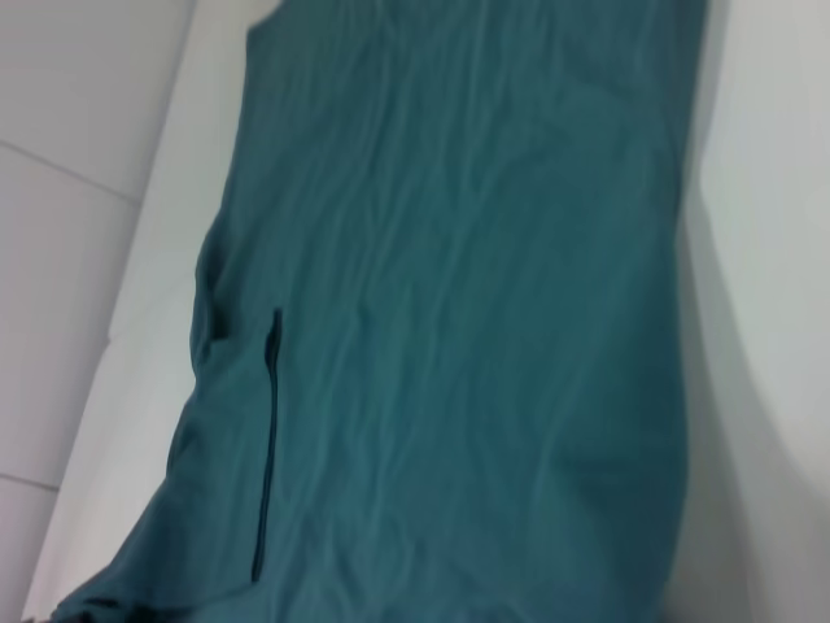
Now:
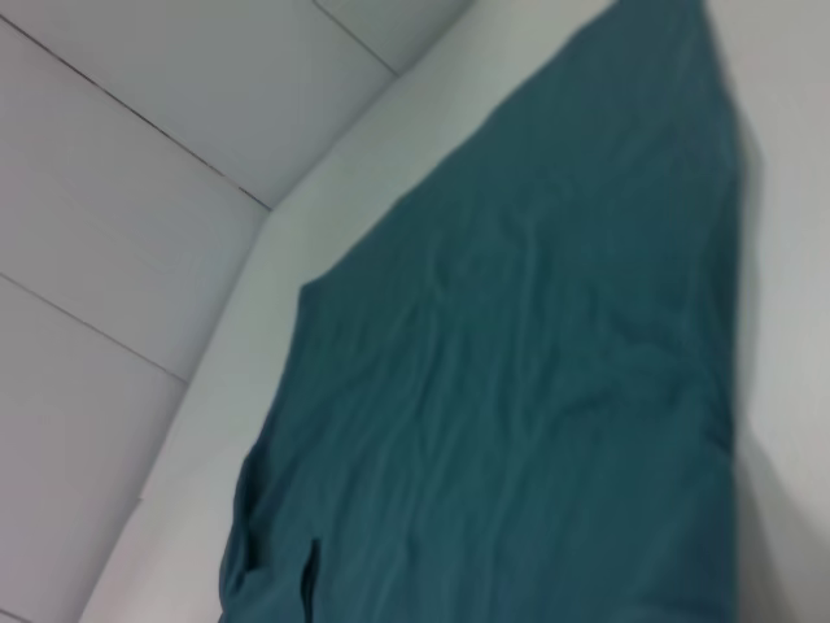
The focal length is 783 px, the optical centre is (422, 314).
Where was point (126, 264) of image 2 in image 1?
[45, 70]
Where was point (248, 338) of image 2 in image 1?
[199, 150]
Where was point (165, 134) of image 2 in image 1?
out of view
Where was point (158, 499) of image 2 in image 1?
[128, 337]
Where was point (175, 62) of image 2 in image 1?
out of view
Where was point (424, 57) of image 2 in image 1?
out of view
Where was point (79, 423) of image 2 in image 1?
[27, 260]
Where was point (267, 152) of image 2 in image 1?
out of view
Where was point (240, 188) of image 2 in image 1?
out of view
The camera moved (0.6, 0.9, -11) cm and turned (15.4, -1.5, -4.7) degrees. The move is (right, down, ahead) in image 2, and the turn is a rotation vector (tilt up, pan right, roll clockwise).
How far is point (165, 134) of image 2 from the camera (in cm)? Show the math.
In image 1: out of view, so can't triangulate
Estimated depth ≈ 135.1 cm
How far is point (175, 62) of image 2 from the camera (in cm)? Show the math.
In image 1: out of view, so can't triangulate
Estimated depth ≈ 123.8 cm
